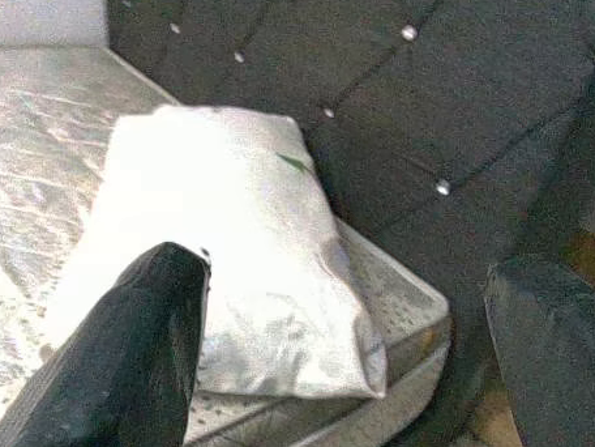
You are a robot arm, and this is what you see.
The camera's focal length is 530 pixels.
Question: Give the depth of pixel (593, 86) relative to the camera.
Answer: About 0.597 meters from the camera.

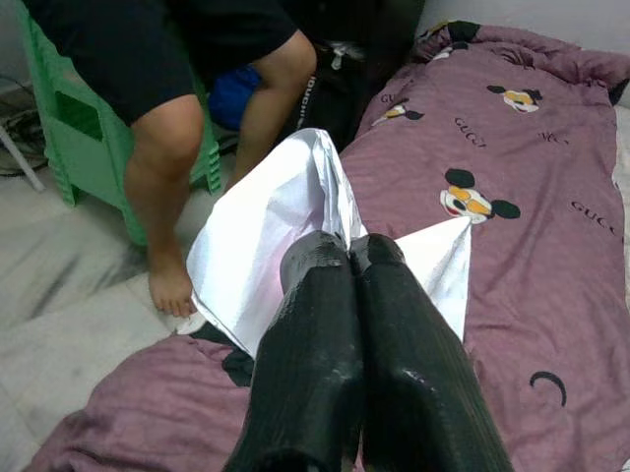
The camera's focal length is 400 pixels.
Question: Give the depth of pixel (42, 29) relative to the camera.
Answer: About 0.643 meters from the camera.

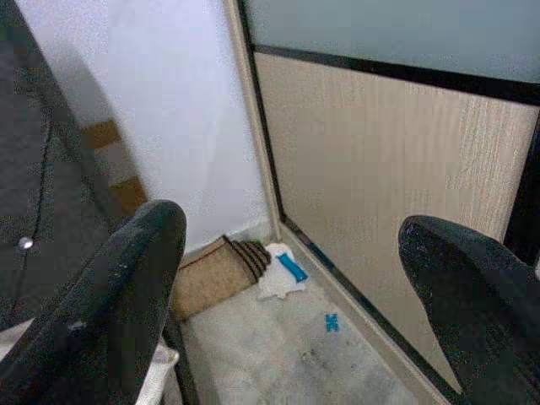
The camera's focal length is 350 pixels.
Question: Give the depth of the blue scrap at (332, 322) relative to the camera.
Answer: About 0.957 meters from the camera.

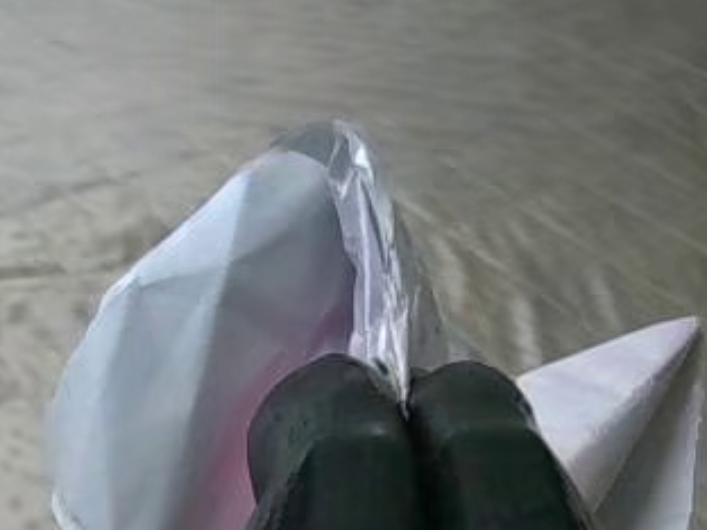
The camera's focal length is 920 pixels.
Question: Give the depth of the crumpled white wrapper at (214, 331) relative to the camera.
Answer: About 0.109 meters from the camera.

